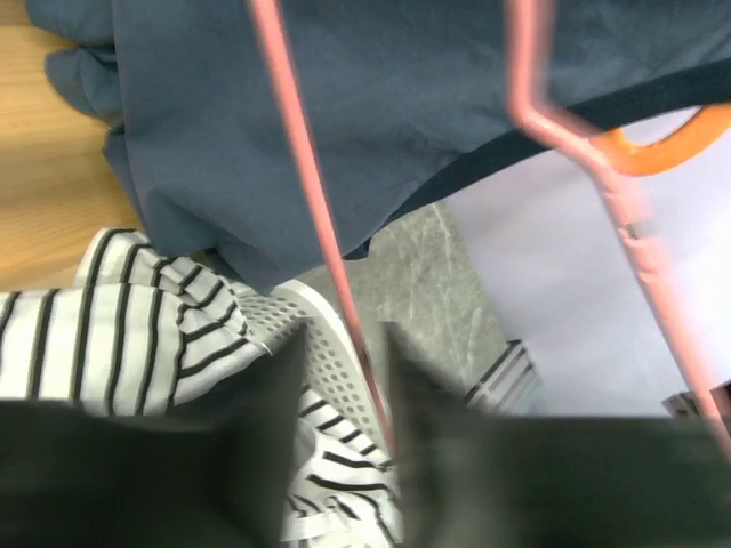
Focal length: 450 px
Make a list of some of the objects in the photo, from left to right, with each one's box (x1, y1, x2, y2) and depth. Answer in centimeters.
- striped white cloth: [0, 229, 401, 548]; 26.1 cm
- dark blue cloth: [27, 0, 731, 290]; 21.3 cm
- orange ring: [589, 103, 731, 177]; 16.1 cm

